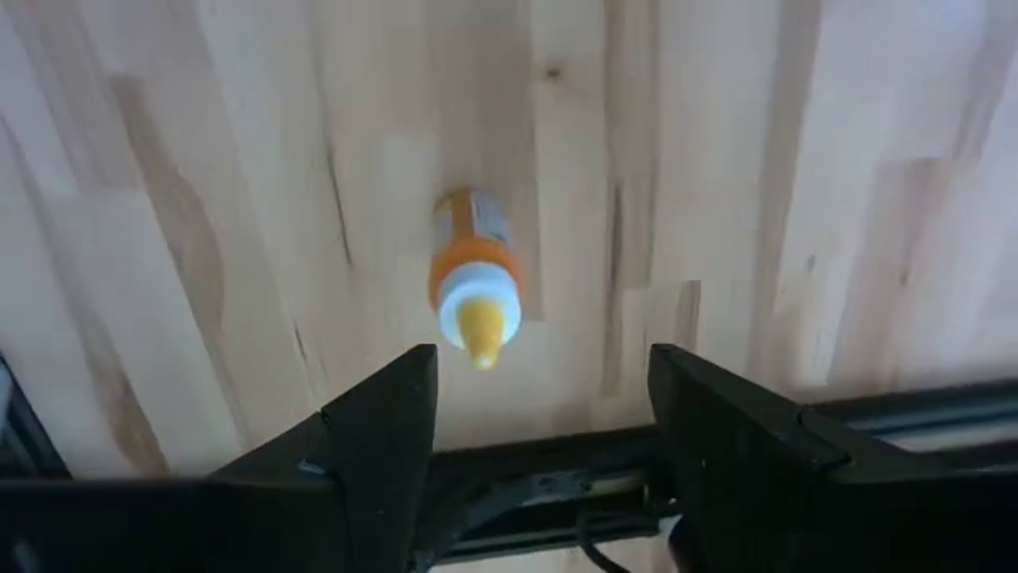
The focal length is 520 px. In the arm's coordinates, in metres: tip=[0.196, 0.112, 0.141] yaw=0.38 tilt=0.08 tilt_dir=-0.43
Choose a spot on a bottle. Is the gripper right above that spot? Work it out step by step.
Bottle: at (474, 280)
Where the gripper would land: (513, 195)
Gap right in the image ≈ -0.017 m
Gap up in the image ≈ -0.005 m
Image right, in the arm's axes = (cos(yaw), sin(yaw)) = (cos(0.38), sin(0.38)) = (0.929, 0.371)
Image up, in the arm's axes = (-sin(yaw), cos(yaw)) = (-0.371, 0.929)
Move = gap right × image right + gap up × image up = -0.017 × (0.929, 0.371) + (-0.005) × (-0.371, 0.929) = (-0.014, -0.011) m
Target = tip + move = (0.196, 0.112) + (-0.014, -0.011) = (0.182, 0.101) m
Distance to move = √((-0.014)² + (-0.011)²) = 0.018 m
Lined up (within 0.02 m)? 0.018 < 0.02, so yes
